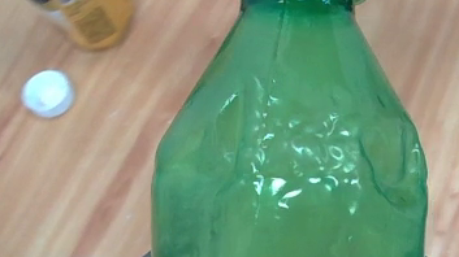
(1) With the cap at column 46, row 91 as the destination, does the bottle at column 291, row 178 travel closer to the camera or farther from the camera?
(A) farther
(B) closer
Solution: A
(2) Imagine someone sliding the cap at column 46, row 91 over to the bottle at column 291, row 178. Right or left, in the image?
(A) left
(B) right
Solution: B
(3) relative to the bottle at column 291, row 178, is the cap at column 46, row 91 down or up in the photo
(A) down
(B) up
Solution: B
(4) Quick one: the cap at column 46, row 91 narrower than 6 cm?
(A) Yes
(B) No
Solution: A
